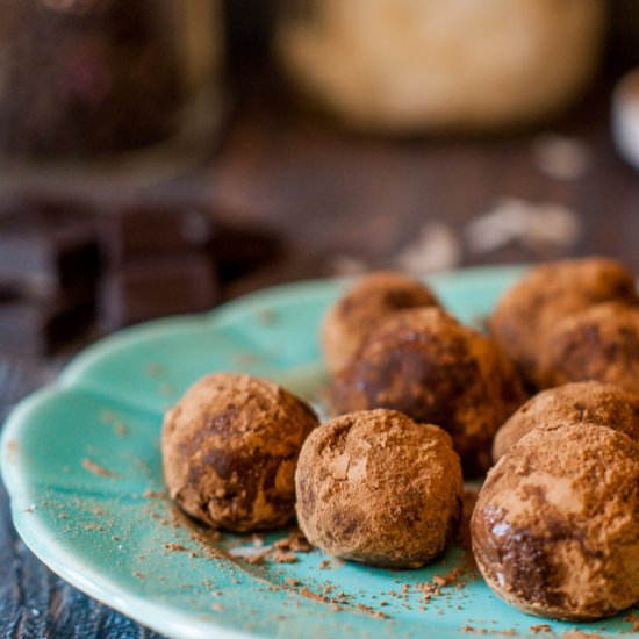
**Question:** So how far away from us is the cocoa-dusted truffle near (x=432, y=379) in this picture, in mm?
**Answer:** 287 millimetres.

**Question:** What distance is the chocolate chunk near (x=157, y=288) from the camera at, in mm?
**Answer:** 386 millimetres.

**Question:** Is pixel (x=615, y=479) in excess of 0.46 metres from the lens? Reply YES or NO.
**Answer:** NO.

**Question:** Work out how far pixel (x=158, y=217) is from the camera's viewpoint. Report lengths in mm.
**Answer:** 408 millimetres.

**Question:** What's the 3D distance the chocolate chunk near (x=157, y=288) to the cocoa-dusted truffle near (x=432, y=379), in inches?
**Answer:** 4.5 inches.

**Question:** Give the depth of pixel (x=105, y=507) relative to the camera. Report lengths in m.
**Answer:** 0.282 metres.

